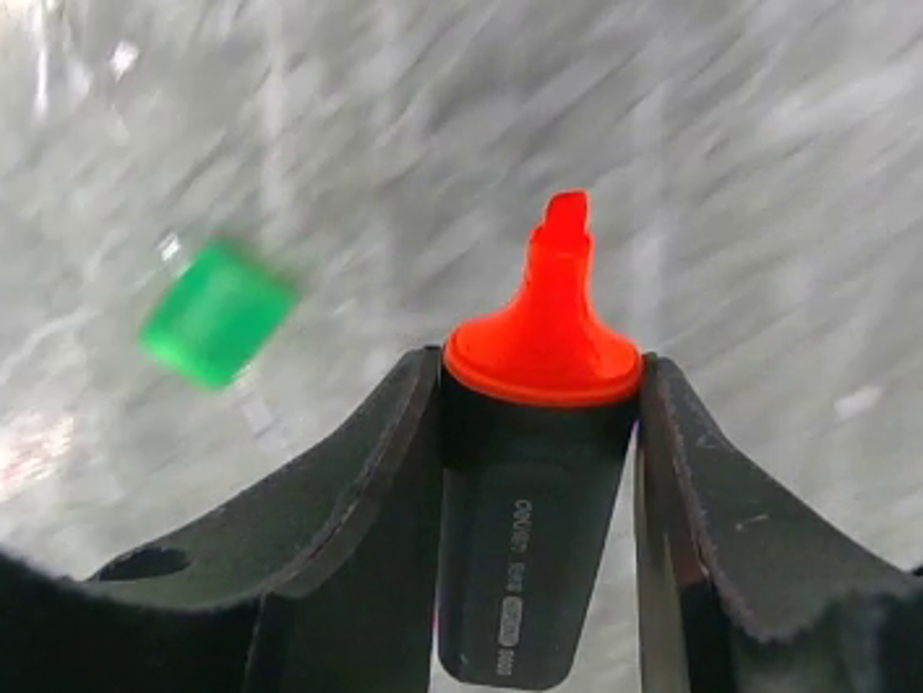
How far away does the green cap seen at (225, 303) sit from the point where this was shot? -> 25.4 centimeters
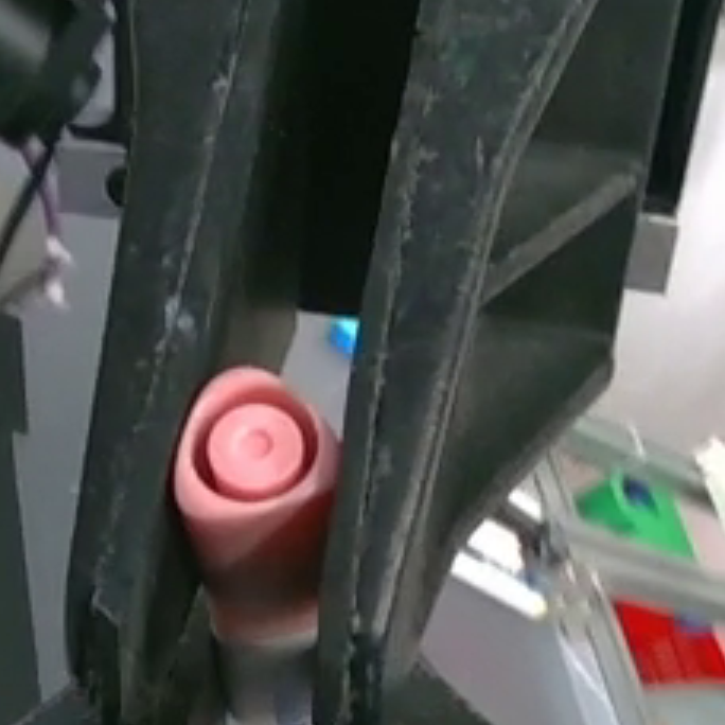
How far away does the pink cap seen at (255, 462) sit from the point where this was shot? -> 8.9 centimeters
